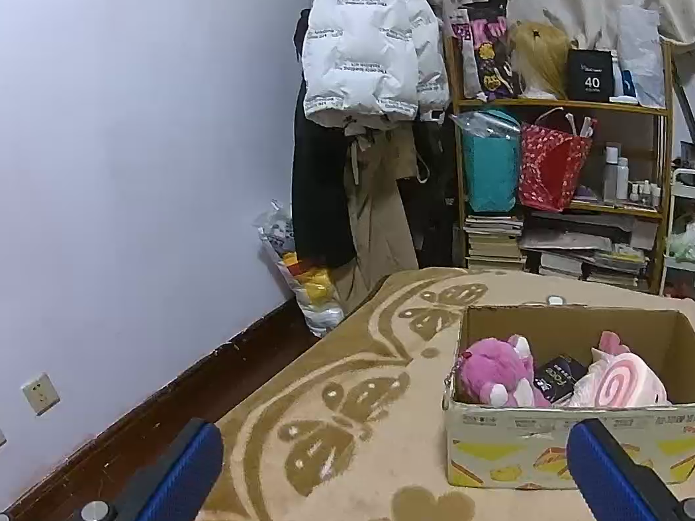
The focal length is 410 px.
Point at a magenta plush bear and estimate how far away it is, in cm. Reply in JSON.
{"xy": [489, 369], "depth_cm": 29.3}
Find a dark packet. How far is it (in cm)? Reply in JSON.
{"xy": [560, 372], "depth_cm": 38.6}
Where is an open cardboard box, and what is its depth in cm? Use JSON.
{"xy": [517, 449], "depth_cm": 30.4}
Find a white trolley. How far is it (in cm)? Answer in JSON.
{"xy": [692, 230], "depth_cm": 104.4}
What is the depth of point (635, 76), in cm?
92.3
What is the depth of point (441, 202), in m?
1.392
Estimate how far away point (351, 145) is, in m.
1.171
